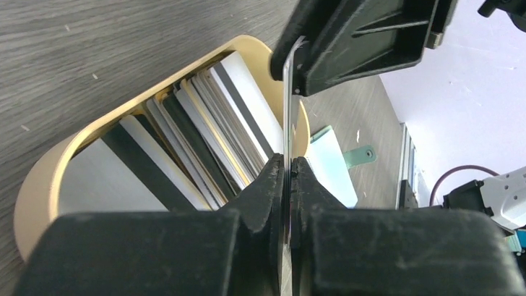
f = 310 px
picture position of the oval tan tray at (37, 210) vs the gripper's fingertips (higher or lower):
Lower.
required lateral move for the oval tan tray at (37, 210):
Left.
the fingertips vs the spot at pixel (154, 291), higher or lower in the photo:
Higher.
